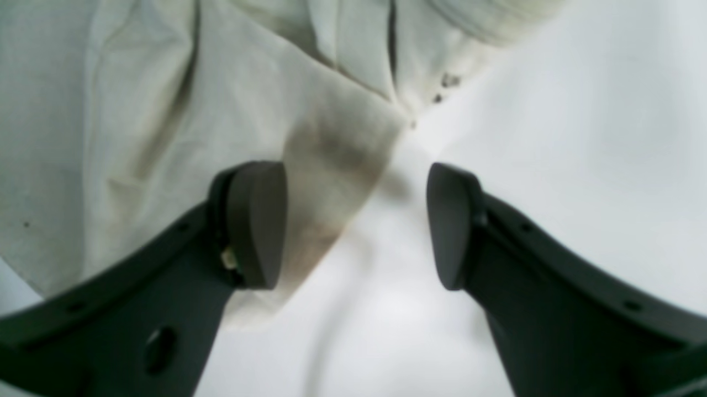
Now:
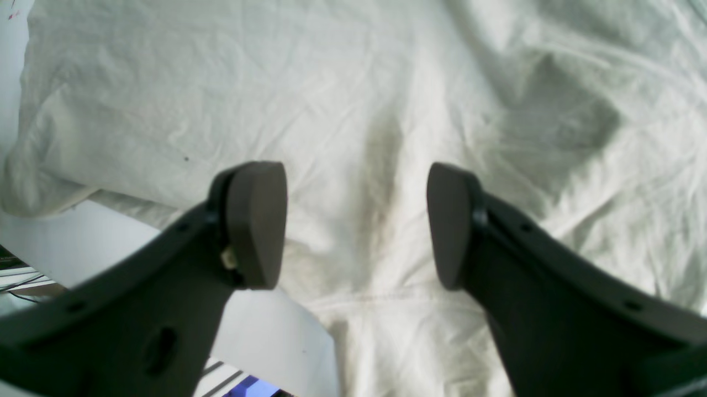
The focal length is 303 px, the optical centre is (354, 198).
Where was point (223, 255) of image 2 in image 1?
on the gripper
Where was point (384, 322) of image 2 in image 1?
out of view
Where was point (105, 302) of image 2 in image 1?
on the gripper
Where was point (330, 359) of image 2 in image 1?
out of view
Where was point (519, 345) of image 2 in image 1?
on the gripper
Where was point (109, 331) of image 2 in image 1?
on the gripper
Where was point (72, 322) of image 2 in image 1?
on the gripper
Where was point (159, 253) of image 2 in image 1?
on the gripper
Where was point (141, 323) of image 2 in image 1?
on the gripper
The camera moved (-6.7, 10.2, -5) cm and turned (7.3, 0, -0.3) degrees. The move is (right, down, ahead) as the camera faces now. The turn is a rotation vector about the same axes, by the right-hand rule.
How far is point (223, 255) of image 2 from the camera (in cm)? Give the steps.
Same point in image 1: it moves with the camera, so can't triangulate
Estimated depth ≈ 8.3 cm
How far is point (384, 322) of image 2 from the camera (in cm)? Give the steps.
Same point in image 1: out of view, so can't triangulate
Estimated depth ≈ 20.3 cm
